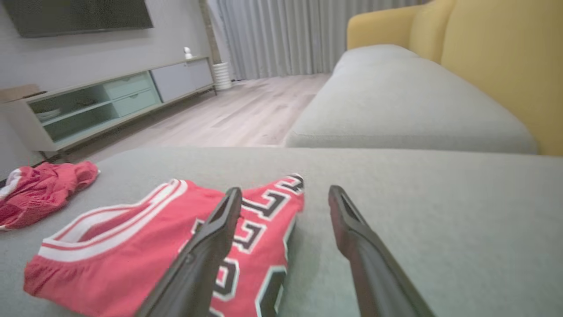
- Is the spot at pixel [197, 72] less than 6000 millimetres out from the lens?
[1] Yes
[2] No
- [1]
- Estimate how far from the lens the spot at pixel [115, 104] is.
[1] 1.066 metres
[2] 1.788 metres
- [2]
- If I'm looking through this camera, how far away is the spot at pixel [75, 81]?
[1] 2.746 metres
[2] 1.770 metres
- [2]
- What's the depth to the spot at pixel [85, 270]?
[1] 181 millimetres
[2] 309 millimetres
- [1]
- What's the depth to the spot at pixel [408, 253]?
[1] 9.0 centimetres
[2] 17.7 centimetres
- [2]
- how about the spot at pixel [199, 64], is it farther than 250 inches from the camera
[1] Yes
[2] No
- [2]
